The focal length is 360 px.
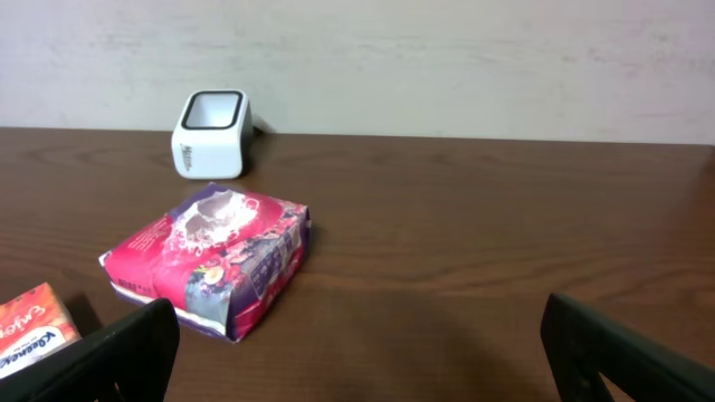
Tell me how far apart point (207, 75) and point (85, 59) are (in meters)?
0.192

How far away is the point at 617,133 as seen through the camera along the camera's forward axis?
23.47 inches

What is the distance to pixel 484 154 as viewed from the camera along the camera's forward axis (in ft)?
1.810

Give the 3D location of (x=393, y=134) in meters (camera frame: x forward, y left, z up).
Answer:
(0.609, -0.066, 0.109)

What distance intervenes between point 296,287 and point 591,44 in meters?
0.541

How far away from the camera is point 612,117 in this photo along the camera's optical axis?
0.583 meters

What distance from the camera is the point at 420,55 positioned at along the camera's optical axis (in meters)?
0.540

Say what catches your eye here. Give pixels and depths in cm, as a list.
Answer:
- white box-shaped barcode scanner (209, 133): 45.0 cm

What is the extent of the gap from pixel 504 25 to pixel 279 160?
0.377 metres

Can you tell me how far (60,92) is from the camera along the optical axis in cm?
59.2

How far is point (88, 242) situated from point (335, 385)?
0.303m

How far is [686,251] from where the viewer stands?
361 mm

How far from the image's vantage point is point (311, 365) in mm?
257

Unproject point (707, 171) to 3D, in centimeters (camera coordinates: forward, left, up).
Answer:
(51.1, -50.2, 4.0)

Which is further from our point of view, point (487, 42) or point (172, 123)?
point (172, 123)

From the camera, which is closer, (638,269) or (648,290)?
(648,290)

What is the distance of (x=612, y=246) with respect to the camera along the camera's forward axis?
1.207 ft

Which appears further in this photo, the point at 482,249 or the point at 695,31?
the point at 695,31
